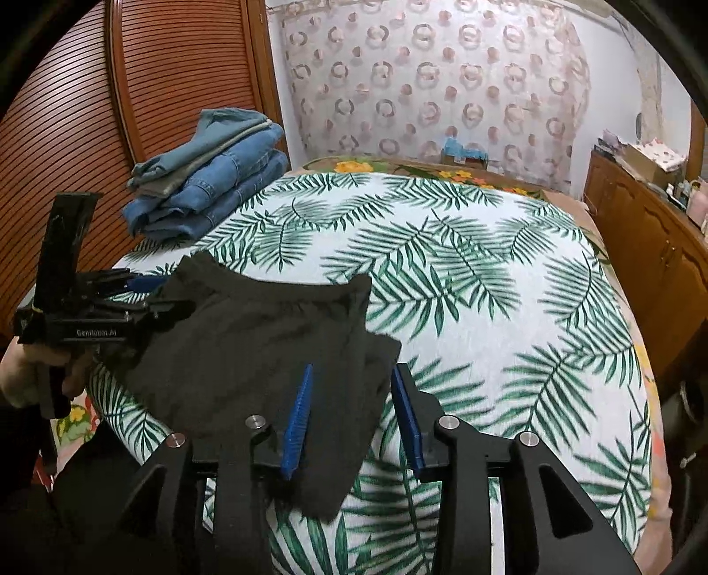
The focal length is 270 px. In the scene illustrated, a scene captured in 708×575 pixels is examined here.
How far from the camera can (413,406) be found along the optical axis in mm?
88

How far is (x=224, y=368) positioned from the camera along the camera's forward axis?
167 mm

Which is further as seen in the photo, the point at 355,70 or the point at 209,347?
the point at 355,70

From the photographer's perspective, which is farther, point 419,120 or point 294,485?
point 419,120

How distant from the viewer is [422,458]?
6.8 cm

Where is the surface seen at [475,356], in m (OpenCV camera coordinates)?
(0.085, 0.030, 0.167)

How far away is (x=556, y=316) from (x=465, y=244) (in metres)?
0.120

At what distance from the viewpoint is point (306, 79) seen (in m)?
1.557

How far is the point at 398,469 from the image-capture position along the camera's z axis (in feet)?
0.412

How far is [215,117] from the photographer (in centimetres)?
36.2

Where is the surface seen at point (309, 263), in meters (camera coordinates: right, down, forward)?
(-0.035, -0.043, 0.259)

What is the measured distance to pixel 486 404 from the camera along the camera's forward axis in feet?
0.469

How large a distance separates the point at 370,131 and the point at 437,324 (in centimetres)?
201.0

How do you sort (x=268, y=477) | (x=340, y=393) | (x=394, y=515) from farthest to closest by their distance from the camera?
(x=340, y=393) > (x=394, y=515) > (x=268, y=477)

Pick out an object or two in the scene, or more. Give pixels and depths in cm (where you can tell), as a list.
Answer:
- wooden cabinet [641, 247]
- louvred wooden door [66, 132]
- bed cover [465, 265]: 23.8 cm

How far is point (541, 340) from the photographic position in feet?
0.548

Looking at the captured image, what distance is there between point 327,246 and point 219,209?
18.7cm

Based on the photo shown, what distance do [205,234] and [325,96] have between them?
194.9 centimetres
